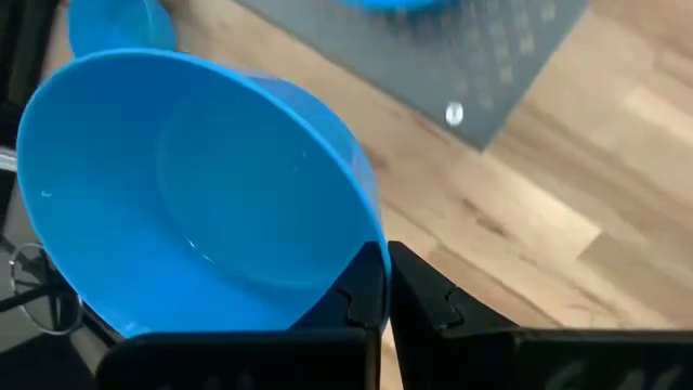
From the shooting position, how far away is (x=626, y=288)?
29.7 centimetres

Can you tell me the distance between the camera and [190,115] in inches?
5.05

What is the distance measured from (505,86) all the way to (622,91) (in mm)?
166

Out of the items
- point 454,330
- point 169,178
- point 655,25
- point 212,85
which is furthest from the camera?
point 655,25

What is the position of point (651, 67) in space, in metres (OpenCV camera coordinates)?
(0.230, -0.099, 0.267)

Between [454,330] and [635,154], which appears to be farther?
[635,154]

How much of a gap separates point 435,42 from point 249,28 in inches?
10.08

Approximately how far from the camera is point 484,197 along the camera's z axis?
322 mm

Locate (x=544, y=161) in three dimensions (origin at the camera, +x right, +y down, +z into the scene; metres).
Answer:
(0.167, -0.030, 0.302)

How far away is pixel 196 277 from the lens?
15.3 cm

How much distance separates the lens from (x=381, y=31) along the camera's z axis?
0.20 meters

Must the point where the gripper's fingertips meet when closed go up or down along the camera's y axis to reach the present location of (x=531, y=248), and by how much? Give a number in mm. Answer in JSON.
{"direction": "down", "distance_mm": 28}

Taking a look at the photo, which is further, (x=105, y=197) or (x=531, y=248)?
(x=531, y=248)

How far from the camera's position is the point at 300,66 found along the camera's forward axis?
0.36 m

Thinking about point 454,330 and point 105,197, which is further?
point 105,197

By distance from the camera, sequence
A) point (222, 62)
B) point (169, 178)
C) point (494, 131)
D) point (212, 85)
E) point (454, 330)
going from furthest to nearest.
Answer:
1. point (222, 62)
2. point (494, 131)
3. point (169, 178)
4. point (212, 85)
5. point (454, 330)

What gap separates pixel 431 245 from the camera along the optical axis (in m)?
0.35

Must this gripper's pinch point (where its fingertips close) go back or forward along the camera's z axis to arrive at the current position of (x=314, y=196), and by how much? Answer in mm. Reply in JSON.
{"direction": "forward", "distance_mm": 23}

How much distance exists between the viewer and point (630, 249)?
11.47 inches

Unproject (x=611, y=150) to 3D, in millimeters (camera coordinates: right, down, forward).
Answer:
(213, -38, 284)

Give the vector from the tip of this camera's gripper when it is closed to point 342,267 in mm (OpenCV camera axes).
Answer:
(-14, 9, 31)

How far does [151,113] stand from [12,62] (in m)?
0.54

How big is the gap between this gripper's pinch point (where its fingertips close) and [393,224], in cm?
24.9

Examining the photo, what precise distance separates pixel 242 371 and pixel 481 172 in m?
0.32

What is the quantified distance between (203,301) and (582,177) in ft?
0.99

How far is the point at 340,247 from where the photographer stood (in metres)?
0.14

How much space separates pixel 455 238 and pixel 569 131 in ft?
0.44
